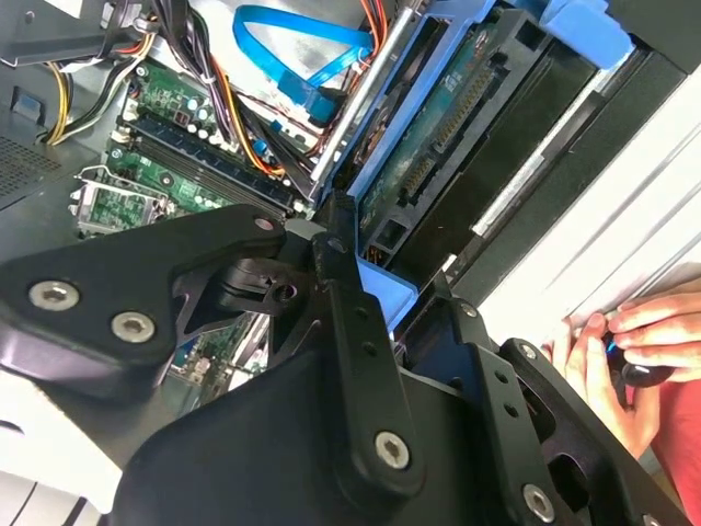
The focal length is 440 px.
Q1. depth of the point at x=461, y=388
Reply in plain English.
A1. Along the camera's viewing axis, the point at x=461, y=388 is 3.9 in out.

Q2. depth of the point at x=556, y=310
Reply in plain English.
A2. Along the camera's viewing axis, the point at x=556, y=310 is 17.1 in out.

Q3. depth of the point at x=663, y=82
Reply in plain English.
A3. Along the camera's viewing axis, the point at x=663, y=82 is 6.5 in out.

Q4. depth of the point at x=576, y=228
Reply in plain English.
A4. Along the camera's viewing axis, the point at x=576, y=228 is 15.3 in out.

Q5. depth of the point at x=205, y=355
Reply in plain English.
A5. Along the camera's viewing axis, the point at x=205, y=355 is 17.3 in out.

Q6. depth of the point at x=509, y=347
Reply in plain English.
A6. Along the camera's viewing axis, the point at x=509, y=347 is 4.8 in out.

